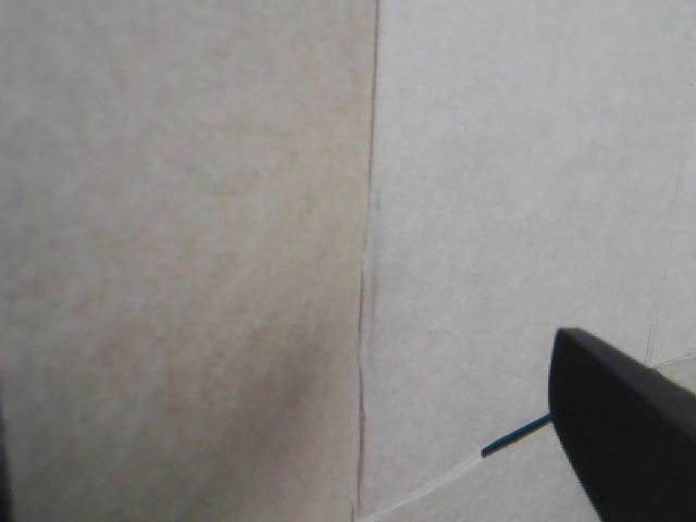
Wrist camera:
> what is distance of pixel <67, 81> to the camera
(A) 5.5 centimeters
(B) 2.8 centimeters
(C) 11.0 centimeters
(C)
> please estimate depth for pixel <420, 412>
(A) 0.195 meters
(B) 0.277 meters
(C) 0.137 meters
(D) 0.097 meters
(A)
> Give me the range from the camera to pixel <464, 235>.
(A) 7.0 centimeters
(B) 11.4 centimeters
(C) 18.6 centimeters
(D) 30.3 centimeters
(C)
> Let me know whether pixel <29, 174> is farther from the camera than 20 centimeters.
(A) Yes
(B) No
(B)
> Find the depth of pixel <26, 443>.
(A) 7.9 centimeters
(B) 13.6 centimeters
(A)
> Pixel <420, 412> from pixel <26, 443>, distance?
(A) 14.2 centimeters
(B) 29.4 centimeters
(A)
